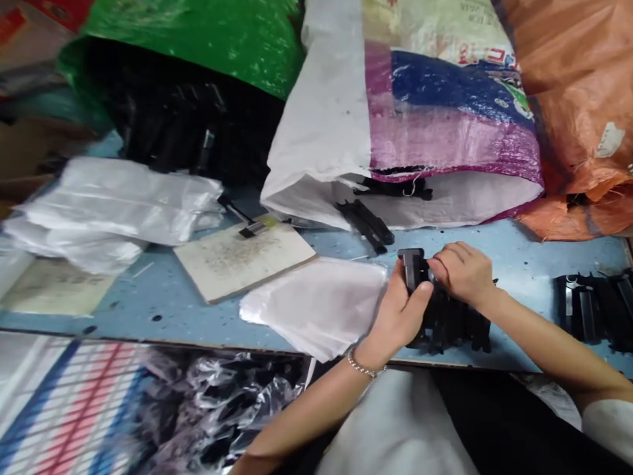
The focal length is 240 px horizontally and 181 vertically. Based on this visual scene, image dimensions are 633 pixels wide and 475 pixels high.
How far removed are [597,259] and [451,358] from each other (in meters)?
0.43

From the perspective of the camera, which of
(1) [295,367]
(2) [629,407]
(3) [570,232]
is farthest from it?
(1) [295,367]

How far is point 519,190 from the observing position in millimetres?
378

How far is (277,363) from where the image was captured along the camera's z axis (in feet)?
2.58

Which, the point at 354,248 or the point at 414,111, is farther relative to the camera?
the point at 354,248

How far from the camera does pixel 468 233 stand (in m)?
0.45

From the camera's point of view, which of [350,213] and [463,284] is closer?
[463,284]

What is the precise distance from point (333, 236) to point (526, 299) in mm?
415

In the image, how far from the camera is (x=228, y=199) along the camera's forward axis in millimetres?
597

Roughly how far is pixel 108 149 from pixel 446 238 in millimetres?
743

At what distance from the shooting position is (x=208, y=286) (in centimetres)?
50.1

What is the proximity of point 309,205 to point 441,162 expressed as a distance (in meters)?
0.26

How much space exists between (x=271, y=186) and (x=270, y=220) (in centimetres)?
10.9

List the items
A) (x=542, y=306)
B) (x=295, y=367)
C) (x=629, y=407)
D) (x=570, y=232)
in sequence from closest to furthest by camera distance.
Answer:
1. (x=629, y=407)
2. (x=542, y=306)
3. (x=570, y=232)
4. (x=295, y=367)

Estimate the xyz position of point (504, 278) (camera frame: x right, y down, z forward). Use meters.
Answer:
(0.352, 0.101, 0.378)

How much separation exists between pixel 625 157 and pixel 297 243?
2.543 ft

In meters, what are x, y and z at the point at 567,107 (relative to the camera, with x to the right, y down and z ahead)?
(0.412, -0.303, 0.319)

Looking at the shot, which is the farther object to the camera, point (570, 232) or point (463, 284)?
point (570, 232)

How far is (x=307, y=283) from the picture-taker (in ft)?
1.51

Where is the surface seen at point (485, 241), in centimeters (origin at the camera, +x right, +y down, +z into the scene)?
(34.1, 0.5, 43.0)

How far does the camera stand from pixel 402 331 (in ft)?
0.85

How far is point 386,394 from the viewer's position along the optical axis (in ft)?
1.05

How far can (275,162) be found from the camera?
0.44 m
